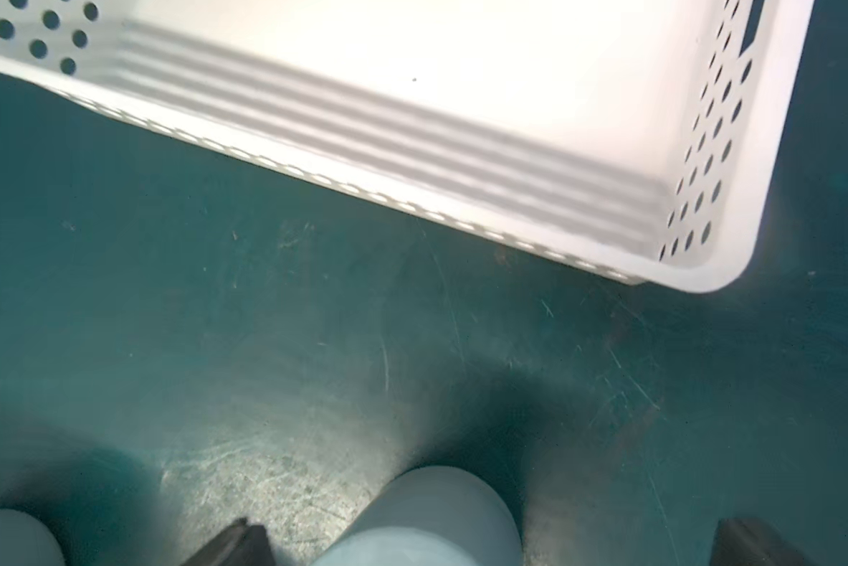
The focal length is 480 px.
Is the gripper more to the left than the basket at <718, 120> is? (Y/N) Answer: Y.
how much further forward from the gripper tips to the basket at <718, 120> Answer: 152 millimeters.
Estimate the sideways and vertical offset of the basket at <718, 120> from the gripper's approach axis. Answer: 94 millimeters right, 54 millimeters up.
